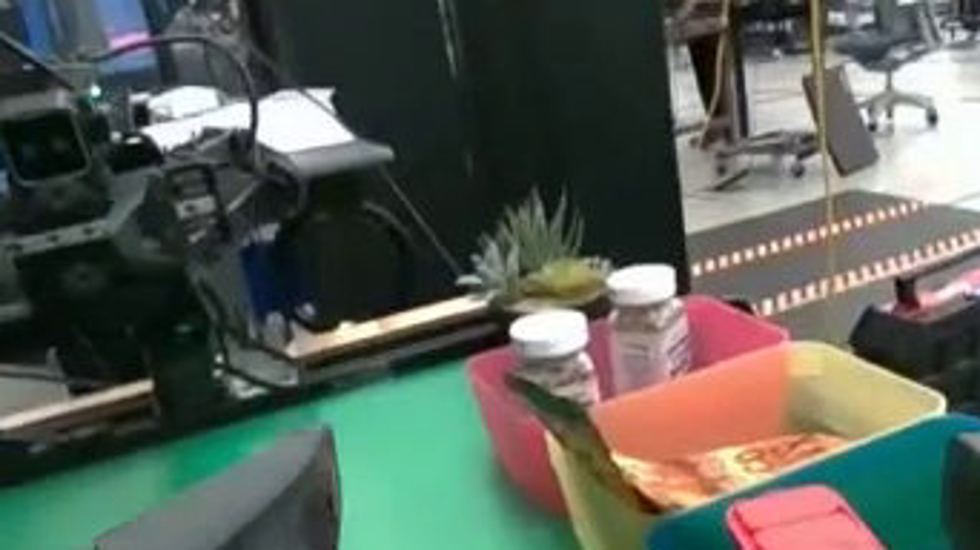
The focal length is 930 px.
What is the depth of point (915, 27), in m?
5.096
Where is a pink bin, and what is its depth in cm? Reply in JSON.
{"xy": [717, 327], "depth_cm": 64.6}
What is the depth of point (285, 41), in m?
1.533
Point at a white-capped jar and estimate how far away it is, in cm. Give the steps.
Pixel: (649, 327)
Edge pixels: (613, 331), (687, 322)
Apparent span = √((687 - 613)² + (331 - 322)²) = 75 px
True span ≈ 4.8 cm
Depth = focal length × true span / apparent span = 930 × 4.8 / 75 = 59.5 cm
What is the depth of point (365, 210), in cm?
159.1
